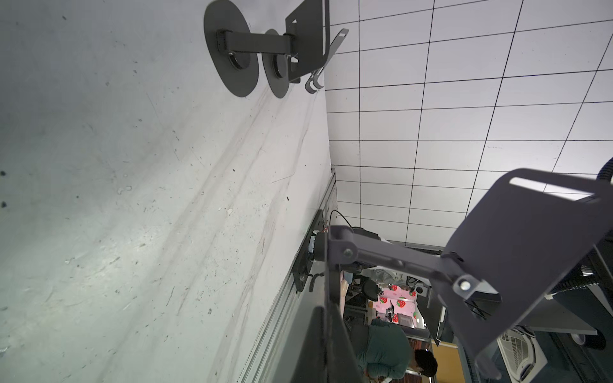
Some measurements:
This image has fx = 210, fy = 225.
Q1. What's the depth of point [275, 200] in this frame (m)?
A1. 0.348 m

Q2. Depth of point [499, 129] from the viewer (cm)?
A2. 55.3 cm

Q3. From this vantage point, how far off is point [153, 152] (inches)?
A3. 6.2 in

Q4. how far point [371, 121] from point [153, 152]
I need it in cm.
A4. 57.3 cm

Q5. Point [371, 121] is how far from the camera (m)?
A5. 0.629 m

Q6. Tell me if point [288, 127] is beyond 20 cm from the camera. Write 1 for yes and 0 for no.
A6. 1

